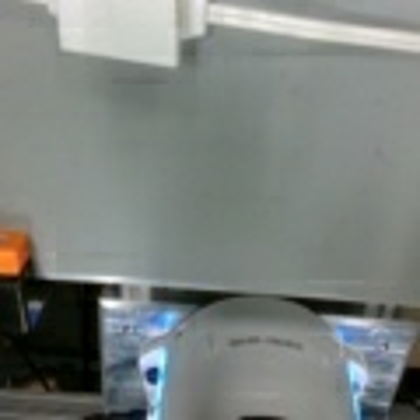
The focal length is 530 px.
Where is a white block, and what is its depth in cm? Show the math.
Pixel: (138, 29)
Edge pixels: (61, 33), (176, 33)
Apparent size = 176 - 61 = 115 px
Physical size ~ 4.1 cm
Distance = focal length * physical size / apparent size = 530 * 4.1 / 115 = 18.9 cm
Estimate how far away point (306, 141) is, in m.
0.232
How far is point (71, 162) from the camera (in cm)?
24.0
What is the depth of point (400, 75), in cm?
21.8
